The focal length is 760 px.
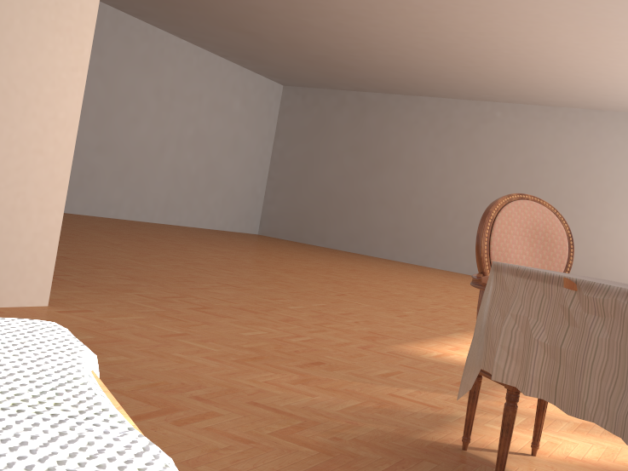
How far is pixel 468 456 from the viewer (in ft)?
8.47

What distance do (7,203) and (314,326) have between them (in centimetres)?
212

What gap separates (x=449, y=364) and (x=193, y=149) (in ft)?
44.1

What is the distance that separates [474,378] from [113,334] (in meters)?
2.06

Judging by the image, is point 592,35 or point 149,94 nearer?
point 592,35

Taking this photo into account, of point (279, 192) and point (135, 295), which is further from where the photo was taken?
point (279, 192)

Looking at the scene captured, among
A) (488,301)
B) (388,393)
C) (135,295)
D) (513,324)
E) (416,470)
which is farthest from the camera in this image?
(135,295)

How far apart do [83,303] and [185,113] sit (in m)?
12.8

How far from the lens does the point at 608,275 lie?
15.9 m

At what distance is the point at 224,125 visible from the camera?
58.9 feet

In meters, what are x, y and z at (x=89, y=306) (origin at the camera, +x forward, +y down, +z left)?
(4.31, 0.40, 1.27)

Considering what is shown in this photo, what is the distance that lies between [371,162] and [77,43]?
1489 centimetres

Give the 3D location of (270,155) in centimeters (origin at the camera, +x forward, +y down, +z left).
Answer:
(1993, -212, 115)

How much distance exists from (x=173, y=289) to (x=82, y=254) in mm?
1828

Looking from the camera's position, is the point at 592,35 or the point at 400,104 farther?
the point at 400,104

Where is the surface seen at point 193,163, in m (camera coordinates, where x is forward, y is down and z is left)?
(17.17, -1.63, 2.75)

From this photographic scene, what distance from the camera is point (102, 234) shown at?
10158mm

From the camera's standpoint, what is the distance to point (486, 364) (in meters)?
2.11

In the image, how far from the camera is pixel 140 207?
15.9 meters

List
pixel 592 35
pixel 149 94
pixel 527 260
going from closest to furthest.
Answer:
pixel 527 260
pixel 592 35
pixel 149 94

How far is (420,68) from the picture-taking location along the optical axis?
15057mm

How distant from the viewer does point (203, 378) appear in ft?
10.00

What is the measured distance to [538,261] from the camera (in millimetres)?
2719
